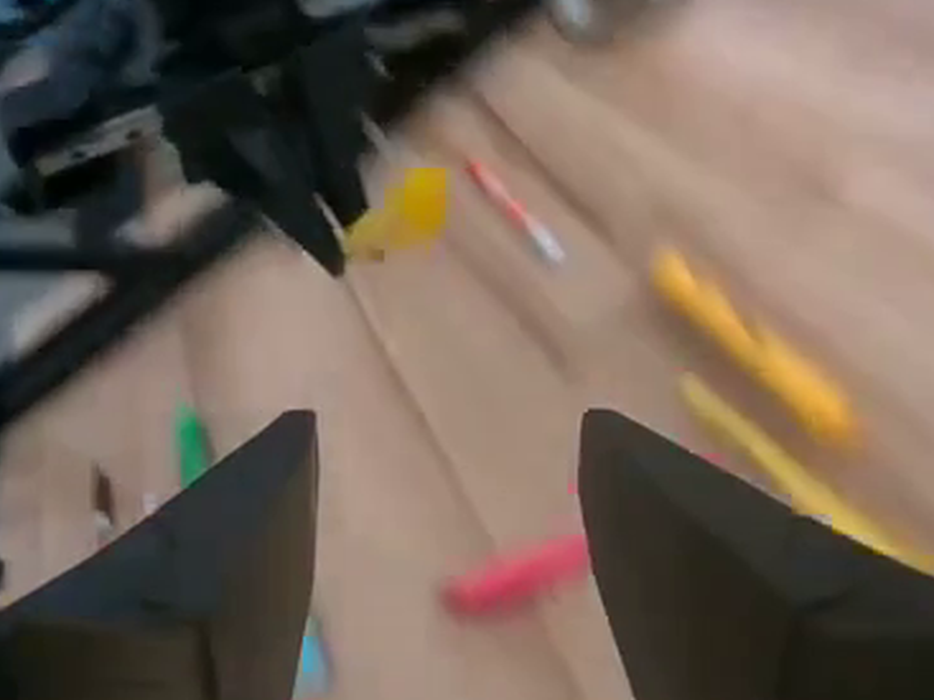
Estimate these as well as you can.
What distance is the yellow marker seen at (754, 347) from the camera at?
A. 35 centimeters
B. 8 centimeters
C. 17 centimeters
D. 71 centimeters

A.

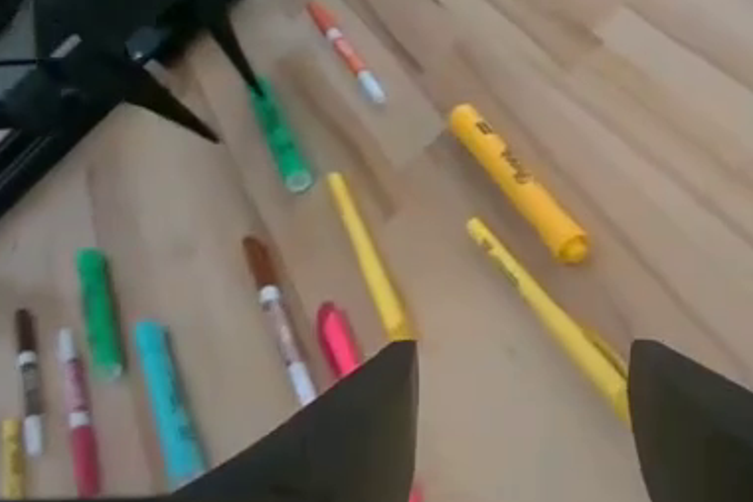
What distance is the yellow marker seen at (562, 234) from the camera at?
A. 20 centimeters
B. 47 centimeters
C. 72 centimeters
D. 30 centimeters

D.

